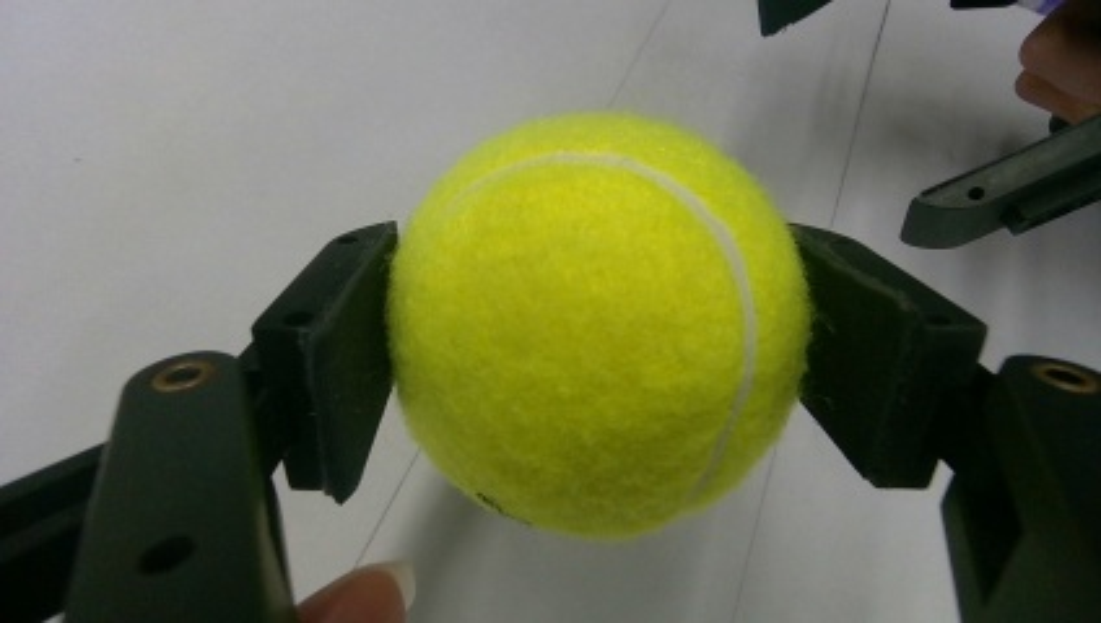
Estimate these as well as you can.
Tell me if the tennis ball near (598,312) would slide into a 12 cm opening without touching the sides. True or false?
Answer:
True.
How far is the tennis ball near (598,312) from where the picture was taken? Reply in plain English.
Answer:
The tennis ball near (598,312) appears at a camera distance of 7.4 cm.
